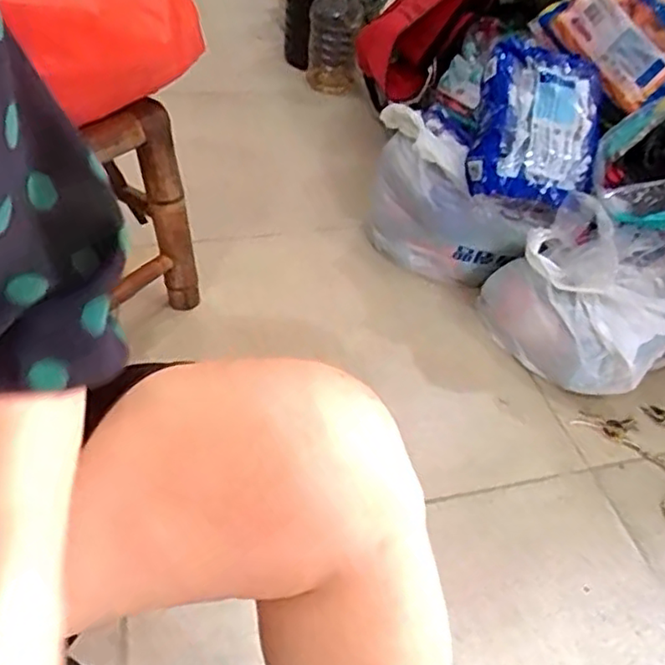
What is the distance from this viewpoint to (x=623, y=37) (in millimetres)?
903

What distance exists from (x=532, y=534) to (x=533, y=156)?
20.39 inches

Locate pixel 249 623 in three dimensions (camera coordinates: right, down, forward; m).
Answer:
(-0.087, 0.310, 0.701)

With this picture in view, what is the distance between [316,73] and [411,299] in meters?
0.733

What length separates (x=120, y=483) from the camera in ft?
1.193

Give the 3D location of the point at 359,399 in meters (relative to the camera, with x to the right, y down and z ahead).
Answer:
(0.016, 0.039, 0.379)

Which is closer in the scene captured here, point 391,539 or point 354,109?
point 391,539

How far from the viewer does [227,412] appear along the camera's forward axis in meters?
0.363

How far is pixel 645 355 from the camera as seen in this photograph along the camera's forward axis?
87.1 cm

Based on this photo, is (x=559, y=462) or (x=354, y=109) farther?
(x=354, y=109)

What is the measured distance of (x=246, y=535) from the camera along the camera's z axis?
1.165 ft

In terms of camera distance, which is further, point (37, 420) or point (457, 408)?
point (457, 408)

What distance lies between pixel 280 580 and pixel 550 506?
0.557 m

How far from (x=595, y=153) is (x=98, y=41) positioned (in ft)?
2.174

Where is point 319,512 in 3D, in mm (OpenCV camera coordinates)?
(-7, 96, 348)

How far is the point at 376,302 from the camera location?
1.095 meters

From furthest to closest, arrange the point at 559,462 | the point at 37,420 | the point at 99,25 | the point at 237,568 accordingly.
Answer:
1. the point at 559,462
2. the point at 99,25
3. the point at 237,568
4. the point at 37,420

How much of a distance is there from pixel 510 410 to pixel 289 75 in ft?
3.691

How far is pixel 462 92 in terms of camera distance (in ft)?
3.562

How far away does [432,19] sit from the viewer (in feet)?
3.989

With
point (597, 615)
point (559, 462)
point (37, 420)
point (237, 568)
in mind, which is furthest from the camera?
point (559, 462)

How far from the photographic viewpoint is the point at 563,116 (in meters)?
0.911

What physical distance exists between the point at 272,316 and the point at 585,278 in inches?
18.96
